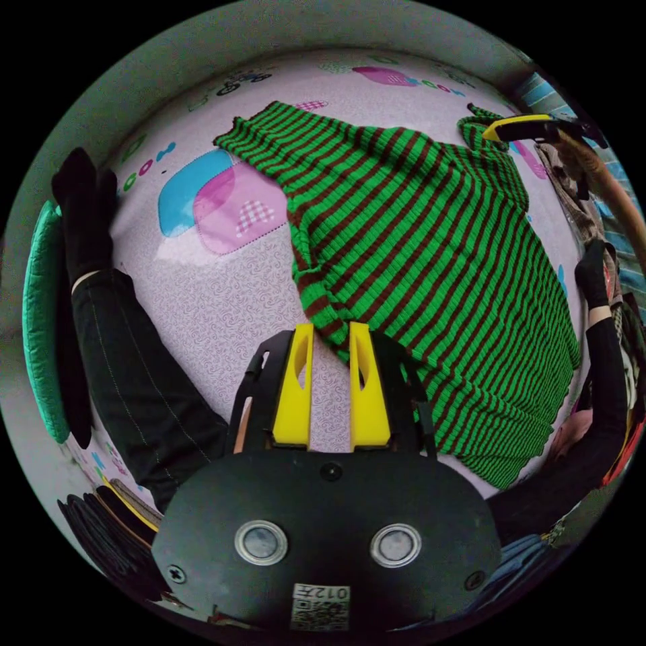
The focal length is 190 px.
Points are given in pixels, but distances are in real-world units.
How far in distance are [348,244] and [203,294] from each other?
0.522 feet

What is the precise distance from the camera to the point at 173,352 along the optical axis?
182 mm

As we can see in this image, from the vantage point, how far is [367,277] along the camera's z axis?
17.1cm

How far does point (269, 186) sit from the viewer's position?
171mm

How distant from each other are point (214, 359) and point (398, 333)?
0.620ft

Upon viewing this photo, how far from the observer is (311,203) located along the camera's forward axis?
0.544 feet

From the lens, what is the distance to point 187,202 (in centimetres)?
17.1

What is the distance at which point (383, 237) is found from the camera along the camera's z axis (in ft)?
0.552

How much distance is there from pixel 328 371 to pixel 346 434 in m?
0.074

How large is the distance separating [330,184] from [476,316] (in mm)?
214

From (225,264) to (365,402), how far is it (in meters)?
0.186

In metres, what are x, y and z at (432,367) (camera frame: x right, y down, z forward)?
(0.107, 0.038, 0.170)

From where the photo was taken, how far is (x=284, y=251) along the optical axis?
0.175 m

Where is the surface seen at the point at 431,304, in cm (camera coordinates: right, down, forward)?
(10.5, -2.4, 16.9)

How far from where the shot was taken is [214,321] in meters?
0.180

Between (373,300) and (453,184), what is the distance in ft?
0.616

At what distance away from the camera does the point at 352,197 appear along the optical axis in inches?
6.52

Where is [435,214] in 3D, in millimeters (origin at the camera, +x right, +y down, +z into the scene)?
(120, -124, 165)
